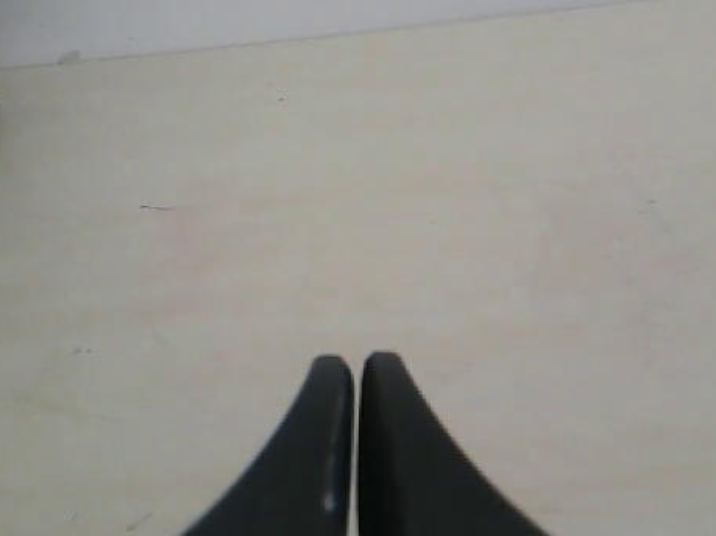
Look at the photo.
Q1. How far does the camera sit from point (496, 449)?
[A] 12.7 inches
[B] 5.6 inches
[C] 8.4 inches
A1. [A]

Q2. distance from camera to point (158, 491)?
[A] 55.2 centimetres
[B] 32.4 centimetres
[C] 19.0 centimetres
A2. [B]

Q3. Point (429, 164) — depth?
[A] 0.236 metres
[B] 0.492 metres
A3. [B]

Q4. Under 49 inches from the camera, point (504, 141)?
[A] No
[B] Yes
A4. [B]

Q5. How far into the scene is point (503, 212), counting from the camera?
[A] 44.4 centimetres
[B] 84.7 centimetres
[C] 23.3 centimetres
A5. [A]

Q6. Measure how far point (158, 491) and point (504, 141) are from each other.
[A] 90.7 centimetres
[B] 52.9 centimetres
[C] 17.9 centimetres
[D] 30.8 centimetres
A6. [D]

